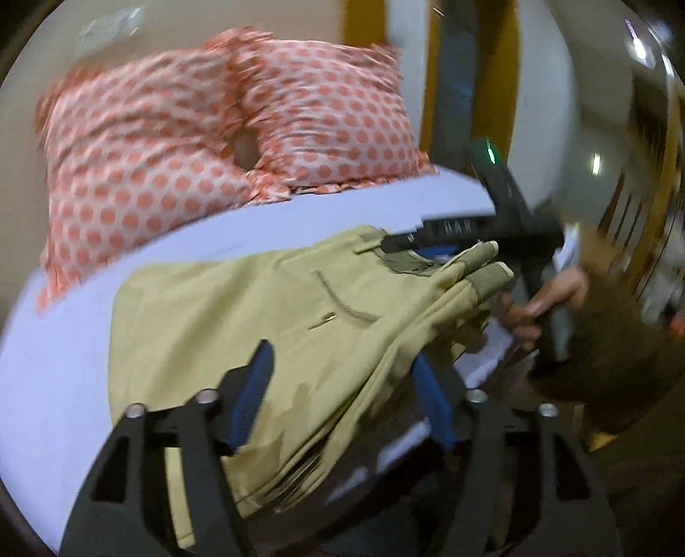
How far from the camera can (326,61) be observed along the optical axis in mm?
420

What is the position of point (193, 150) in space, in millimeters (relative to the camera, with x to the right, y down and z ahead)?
(-276, -244, 391)

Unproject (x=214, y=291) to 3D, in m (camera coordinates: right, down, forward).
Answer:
(-0.114, 0.010, 0.219)

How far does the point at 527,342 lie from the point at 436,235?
4.88 inches

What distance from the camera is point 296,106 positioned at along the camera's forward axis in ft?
1.429

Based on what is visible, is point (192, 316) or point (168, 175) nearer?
point (192, 316)

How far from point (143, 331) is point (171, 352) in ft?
0.162

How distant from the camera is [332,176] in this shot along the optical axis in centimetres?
50.0

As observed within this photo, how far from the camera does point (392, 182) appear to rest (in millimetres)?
569

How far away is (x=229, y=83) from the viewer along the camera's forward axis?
0.403 metres

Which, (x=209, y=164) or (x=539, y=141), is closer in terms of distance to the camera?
(x=209, y=164)

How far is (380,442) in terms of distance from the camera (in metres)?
0.149

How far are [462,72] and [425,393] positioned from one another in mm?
1848

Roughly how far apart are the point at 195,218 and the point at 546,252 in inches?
19.04

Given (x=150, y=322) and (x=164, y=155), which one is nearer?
(x=150, y=322)

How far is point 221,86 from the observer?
389 mm

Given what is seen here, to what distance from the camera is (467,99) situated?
1267 mm
